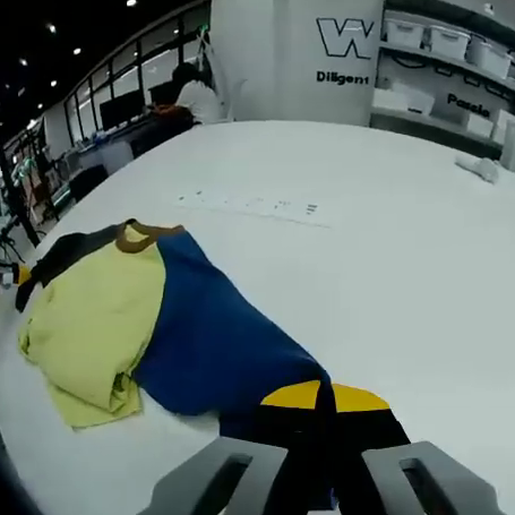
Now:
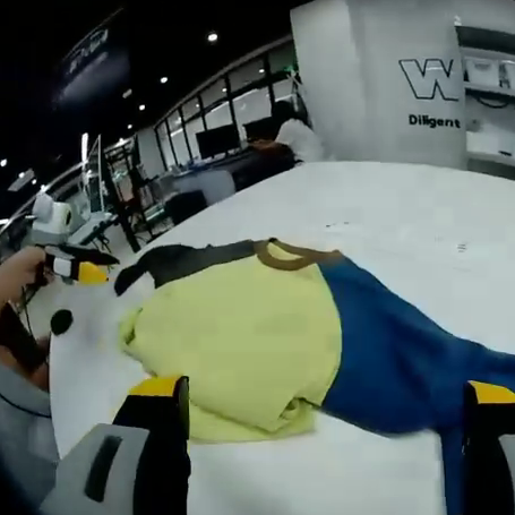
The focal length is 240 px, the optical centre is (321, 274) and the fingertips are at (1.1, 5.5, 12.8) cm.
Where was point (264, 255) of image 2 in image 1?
[121, 239]
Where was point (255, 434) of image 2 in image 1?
[103, 415]
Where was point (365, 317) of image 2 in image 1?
[186, 294]
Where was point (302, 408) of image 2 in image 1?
[131, 388]
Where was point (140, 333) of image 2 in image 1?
[32, 338]
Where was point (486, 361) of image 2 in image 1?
[275, 348]
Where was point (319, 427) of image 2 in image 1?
[145, 408]
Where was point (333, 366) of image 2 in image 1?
[142, 341]
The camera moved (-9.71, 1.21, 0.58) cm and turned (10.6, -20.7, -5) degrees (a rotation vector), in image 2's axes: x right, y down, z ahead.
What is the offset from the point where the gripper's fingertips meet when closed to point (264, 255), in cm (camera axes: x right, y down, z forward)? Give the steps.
In image 1: (121, 239)
Lens distortion: too large to triangulate
Estimated depth ≈ 35.1 cm
Right of the camera ≈ -8.5 cm
Down from the camera ≈ -2.8 cm
Offset = (right, down, depth) - fingertips = (-8.5, -2.8, 35.1) - (1.1, 5.5, 12.8) = (-9.6, -8.3, 22.3) cm
Is that point where the fingertips would close? no
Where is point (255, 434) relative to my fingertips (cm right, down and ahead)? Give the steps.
In image 1: (103, 415)
Lens distortion: too large to triangulate
Estimated depth ≈ 14.6 cm
Right of the camera ≈ -5.0 cm
Down from the camera ≈ 12.0 cm
Offset = (right, down, depth) - fingertips = (-5.0, 12.0, 14.6) - (1.1, 5.5, 12.8) = (-6.1, 6.5, 1.8) cm
Is that point where the fingertips would close? no
